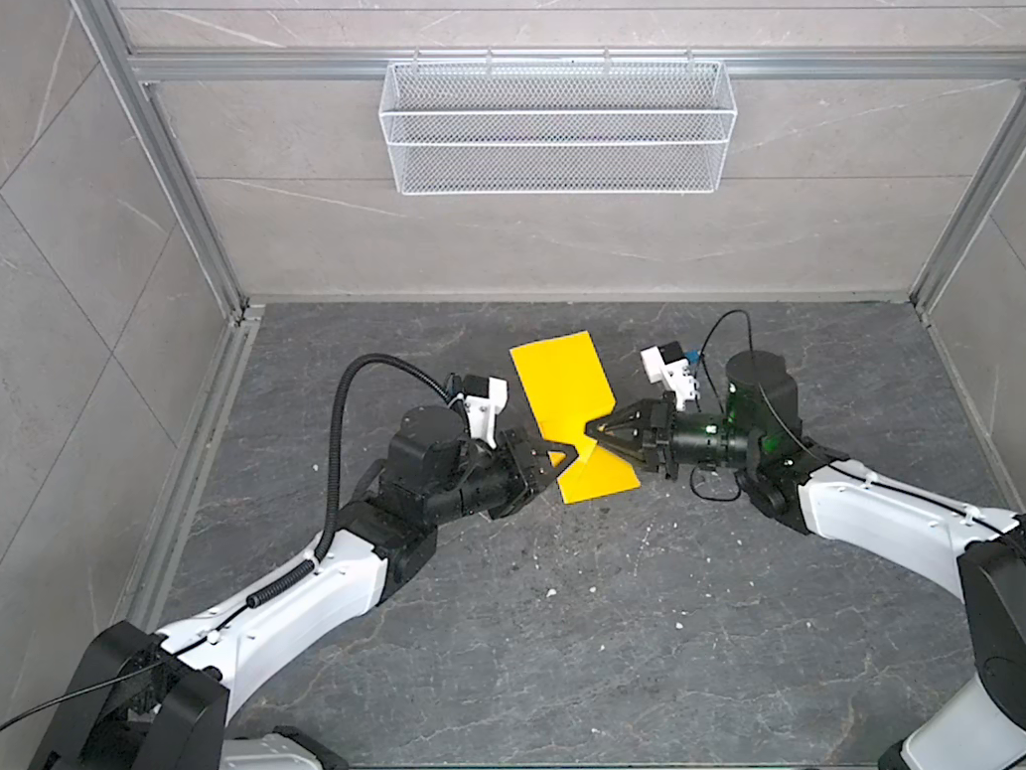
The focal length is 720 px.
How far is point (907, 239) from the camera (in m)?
1.18
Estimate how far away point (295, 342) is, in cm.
118.1
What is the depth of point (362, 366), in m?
0.70
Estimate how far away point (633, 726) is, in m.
0.81
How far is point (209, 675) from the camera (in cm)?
44.2
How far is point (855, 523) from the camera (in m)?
0.61
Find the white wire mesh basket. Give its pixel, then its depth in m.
(651, 136), 0.904 m
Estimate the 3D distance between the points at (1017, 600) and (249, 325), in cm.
113.3
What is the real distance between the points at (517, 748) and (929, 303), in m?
0.99
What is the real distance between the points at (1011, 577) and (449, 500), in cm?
45.1
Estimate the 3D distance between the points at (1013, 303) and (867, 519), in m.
0.66
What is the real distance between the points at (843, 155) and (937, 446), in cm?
44.8
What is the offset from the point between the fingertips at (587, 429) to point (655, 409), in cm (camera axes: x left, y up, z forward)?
-6.6, 2.7, -6.7
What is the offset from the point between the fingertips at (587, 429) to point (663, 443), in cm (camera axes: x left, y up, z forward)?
-7.3, -0.6, -8.3
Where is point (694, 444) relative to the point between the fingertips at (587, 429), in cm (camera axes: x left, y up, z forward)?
-10.8, -1.0, -6.3
